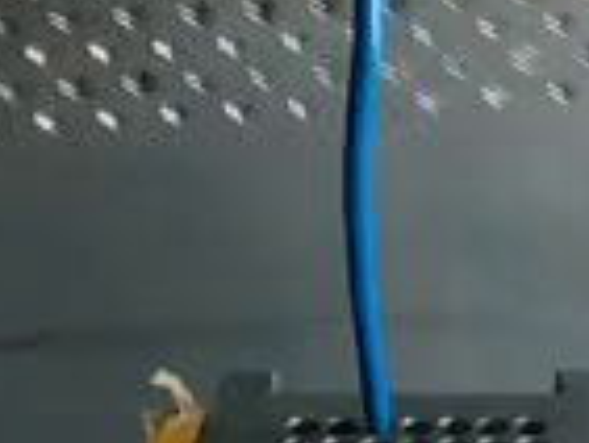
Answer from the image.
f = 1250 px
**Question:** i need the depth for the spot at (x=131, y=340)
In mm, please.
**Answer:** 405mm

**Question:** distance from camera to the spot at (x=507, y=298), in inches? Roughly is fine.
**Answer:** 15in

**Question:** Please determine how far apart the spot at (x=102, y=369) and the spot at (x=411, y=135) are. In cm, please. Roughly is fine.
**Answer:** 12cm

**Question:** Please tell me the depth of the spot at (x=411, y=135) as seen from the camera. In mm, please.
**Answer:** 384mm

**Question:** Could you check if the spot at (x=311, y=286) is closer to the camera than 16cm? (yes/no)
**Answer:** No

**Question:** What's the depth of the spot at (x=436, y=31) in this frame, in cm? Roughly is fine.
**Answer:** 38cm

